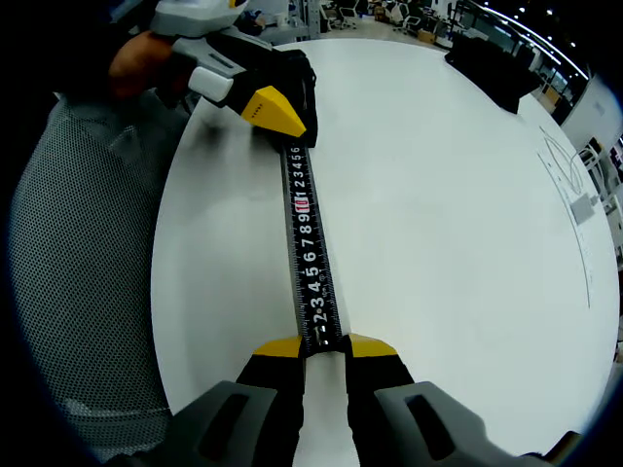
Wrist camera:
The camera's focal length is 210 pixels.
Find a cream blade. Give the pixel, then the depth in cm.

This photo doesn't show any cream blade.

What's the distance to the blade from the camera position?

The distance from the camera to the blade is 13.4 centimeters.

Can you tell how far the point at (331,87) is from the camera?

The point at (331,87) lies at roughly 22.4 centimeters from the camera.

